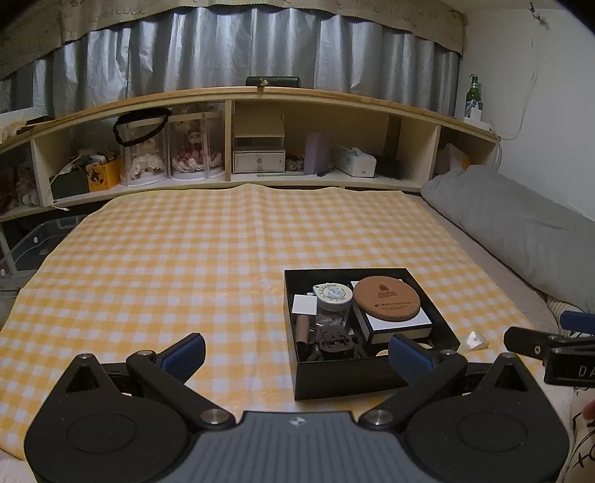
**Tell me: the point at (x=77, y=250) or the point at (x=322, y=39), which is nearer the camera?
A) the point at (x=322, y=39)
B) the point at (x=77, y=250)**
B

**So how far away from us is the point at (x=177, y=217) in this picture?
A) 90cm
B) 132cm
C) 62cm**
C

**Is distance camera to the point at (x=280, y=261) smaller than 30cm?
A) No
B) Yes**
A

**Estimate depth: the point at (x=164, y=78).
A) 77cm
B) 129cm**
A

**Can you tell me which is farther away, the point at (x=259, y=181) or the point at (x=119, y=216)?
A) the point at (x=119, y=216)
B) the point at (x=259, y=181)**
B

